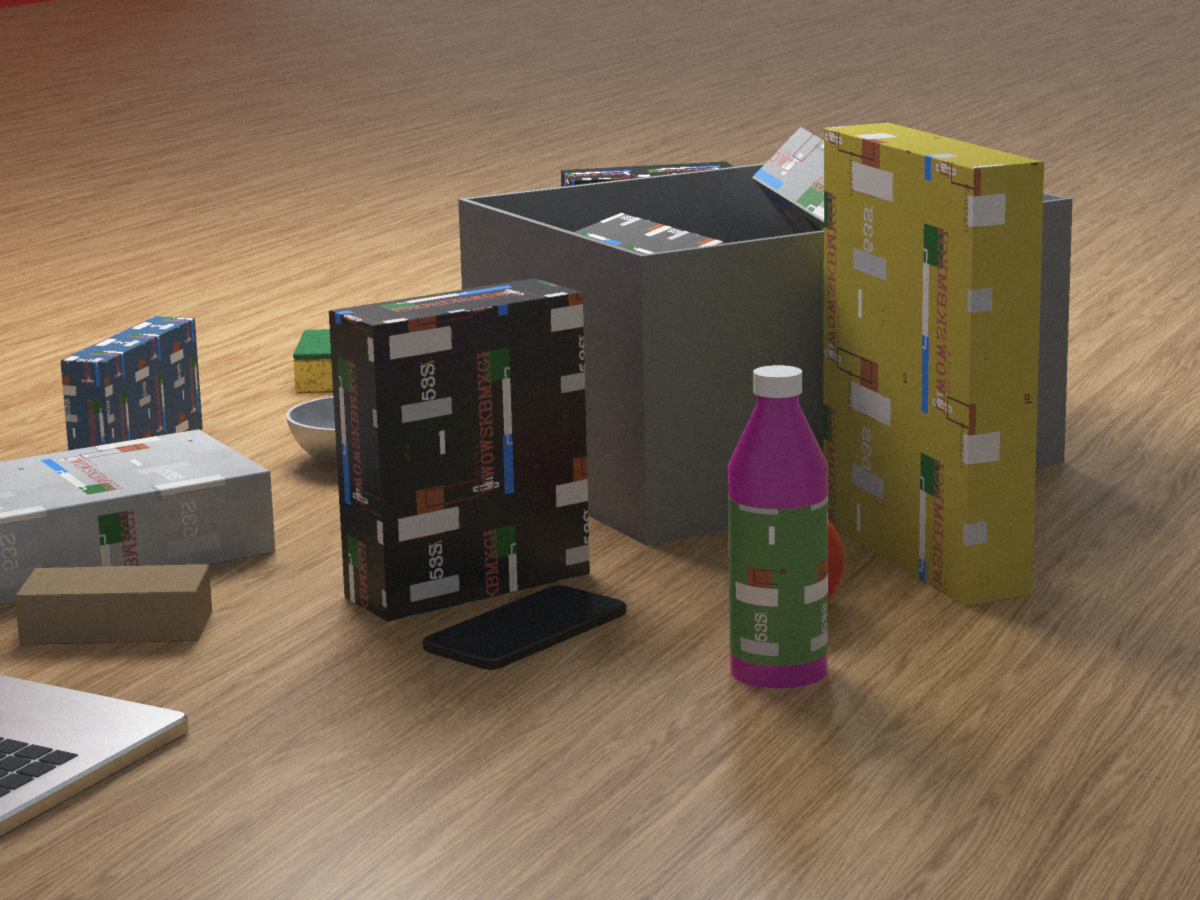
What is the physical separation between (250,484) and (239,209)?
5.002 feet

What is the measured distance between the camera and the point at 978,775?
1.36 metres

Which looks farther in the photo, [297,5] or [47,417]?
[297,5]

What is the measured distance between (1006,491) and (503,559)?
1.154 feet

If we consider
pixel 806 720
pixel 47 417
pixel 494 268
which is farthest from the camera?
pixel 47 417

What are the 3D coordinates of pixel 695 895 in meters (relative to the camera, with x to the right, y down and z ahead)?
(0.049, 0.229, 1.221)

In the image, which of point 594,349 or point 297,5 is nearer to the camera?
point 594,349

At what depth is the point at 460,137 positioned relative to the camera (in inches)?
150.58

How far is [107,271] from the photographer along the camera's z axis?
9.292ft

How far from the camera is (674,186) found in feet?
6.77

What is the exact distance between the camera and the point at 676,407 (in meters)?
1.76

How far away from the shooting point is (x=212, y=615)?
1650mm

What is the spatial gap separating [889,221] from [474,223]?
41.9 cm

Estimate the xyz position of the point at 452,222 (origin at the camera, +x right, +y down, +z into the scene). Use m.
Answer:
(-0.192, -0.296, 3.092)

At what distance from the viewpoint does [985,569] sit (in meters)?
1.63

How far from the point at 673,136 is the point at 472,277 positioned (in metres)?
1.86

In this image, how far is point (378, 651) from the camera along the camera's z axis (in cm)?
157.4

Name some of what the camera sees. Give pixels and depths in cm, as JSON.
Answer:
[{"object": "bottle", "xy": [778, 541], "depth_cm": 146.7}]
